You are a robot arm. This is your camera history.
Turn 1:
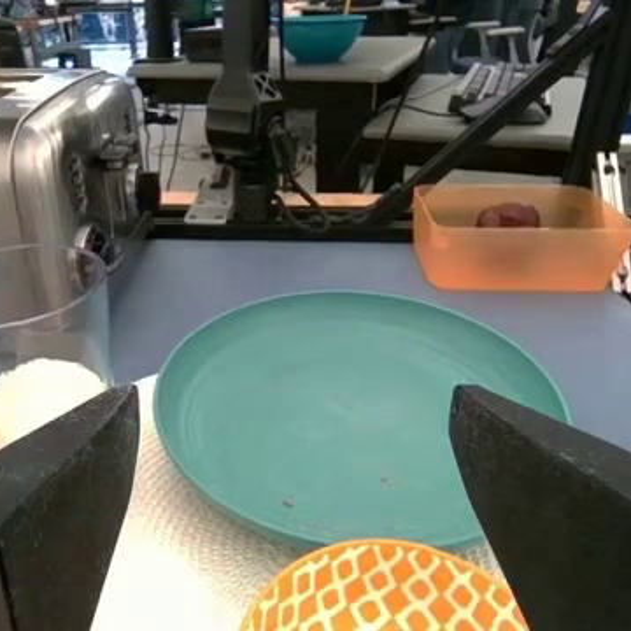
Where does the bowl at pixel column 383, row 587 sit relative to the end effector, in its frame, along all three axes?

Right: 45mm; down: 124mm; forward: 81mm

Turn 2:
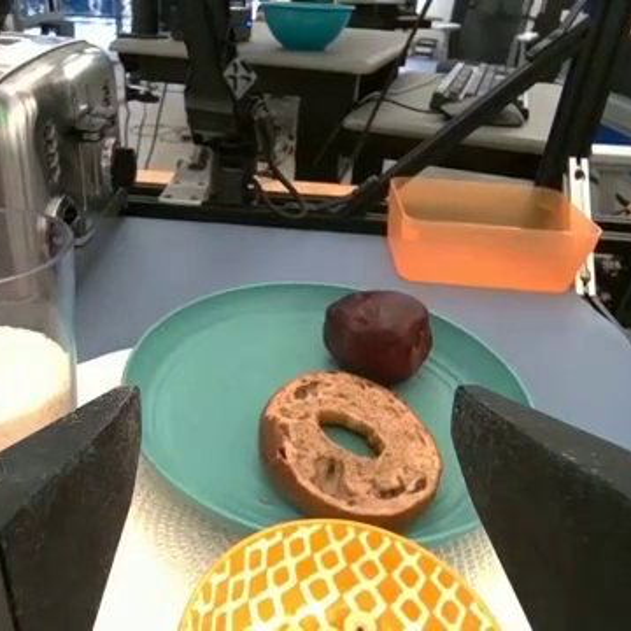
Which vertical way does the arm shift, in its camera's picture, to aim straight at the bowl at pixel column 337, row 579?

Down

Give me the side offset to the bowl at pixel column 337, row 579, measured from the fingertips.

Right: 27mm

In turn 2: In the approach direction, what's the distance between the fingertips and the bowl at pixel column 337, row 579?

Roughly 83mm

